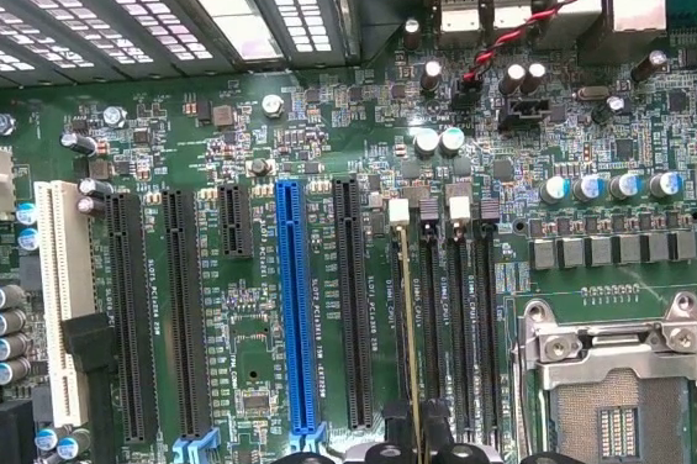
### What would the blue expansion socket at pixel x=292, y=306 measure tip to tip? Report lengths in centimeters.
9.1

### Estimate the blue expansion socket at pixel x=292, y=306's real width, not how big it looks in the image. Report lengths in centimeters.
1.1

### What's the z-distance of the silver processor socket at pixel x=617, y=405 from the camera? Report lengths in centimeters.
18.1

